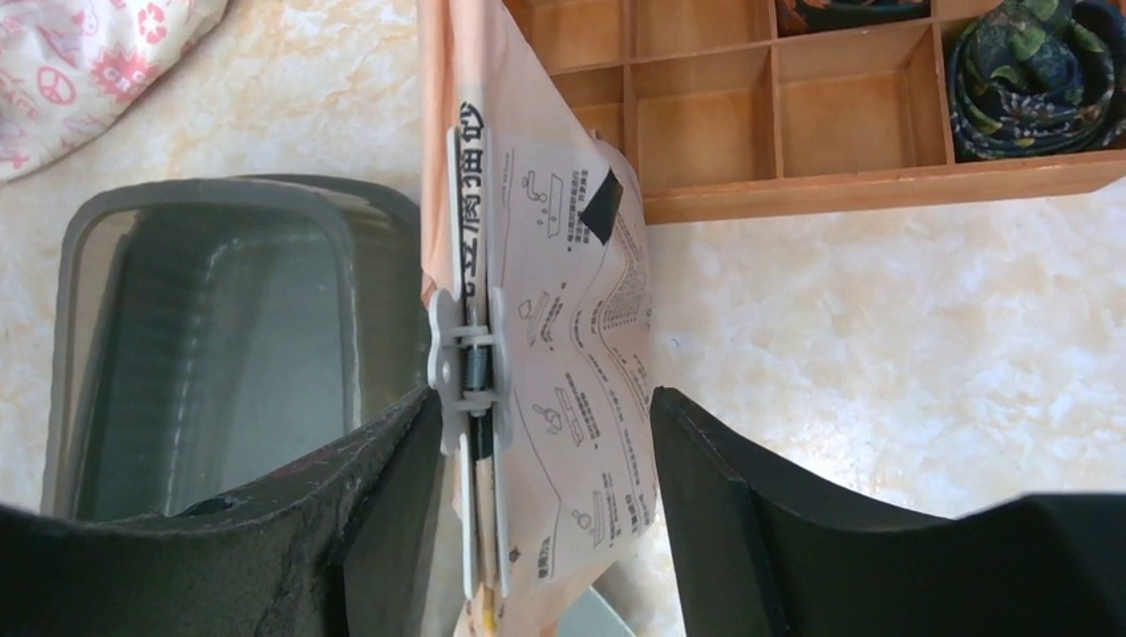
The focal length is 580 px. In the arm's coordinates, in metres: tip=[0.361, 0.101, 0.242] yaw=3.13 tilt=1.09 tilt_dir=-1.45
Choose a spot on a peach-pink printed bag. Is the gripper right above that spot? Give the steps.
Peach-pink printed bag: pixel (566, 266)
Where the gripper would land: (610, 417)
Gap right in the picture ~ -0.013 m
Gap up in the picture ~ 0.060 m
Picture right, in the arm's axes = (cos(yaw), sin(yaw)) = (cos(3.13), sin(3.13)) = (-1.000, 0.012)
Picture up, in the arm's axes = (-sin(yaw), cos(yaw)) = (-0.012, -1.000)
Move = gap right * picture right + gap up * picture up = -0.013 * (-1.000, 0.012) + 0.060 * (-0.012, -1.000) = (0.012, -0.060) m
New position = tip + move = (0.361, 0.101) + (0.012, -0.060) = (0.373, 0.041) m
Length of the move = sqrt(0.012**2 + (-0.060)**2) = 0.061 m
Lined up (within 0.02 m)? 0.061 >= 0.02, so no
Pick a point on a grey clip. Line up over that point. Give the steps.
Grey clip: pixel (470, 380)
Where the gripper would land: (610, 417)
Gap right in the picture ~ -0.026 m
Gap up in the picture ~ 0.007 m
Picture right, in the arm's axes = (cos(yaw), sin(yaw)) = (cos(3.13), sin(3.13)) = (-1.000, 0.012)
Picture up, in the arm's axes = (-sin(yaw), cos(yaw)) = (-0.012, -1.000)
Move = gap right * picture right + gap up * picture up = -0.026 * (-1.000, 0.012) + 0.007 * (-0.012, -1.000) = (0.026, -0.007) m
New position = tip + move = (0.361, 0.101) + (0.026, -0.007) = (0.387, 0.094) m
Length of the move = sqrt(0.026**2 + (-0.007)**2) = 0.027 m
Lined up to begin with (within 0.02 m)? 0.027 >= 0.02, so no
